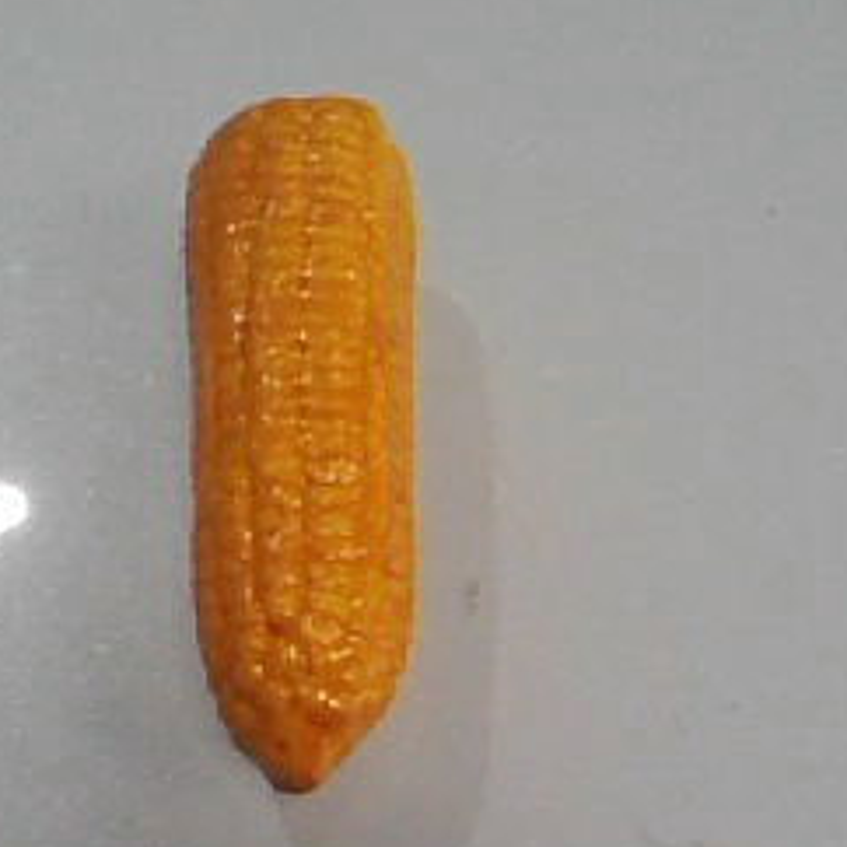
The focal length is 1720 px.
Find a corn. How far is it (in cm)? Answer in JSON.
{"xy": [299, 190], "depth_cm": 31.2}
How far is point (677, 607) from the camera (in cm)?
32.0
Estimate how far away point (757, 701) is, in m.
0.310
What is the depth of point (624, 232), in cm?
35.6
